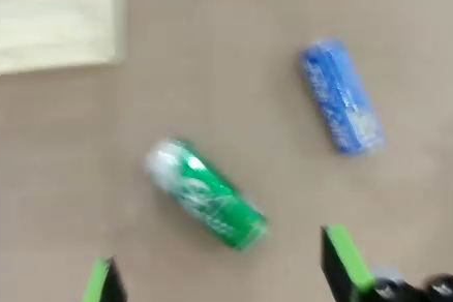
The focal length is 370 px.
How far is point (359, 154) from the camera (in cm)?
45.4
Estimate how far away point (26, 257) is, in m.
0.38
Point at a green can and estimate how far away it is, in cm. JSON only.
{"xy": [175, 165], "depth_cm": 35.0}
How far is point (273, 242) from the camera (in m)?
0.43
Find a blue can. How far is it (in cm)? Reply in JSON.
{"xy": [334, 82], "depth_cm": 39.6}
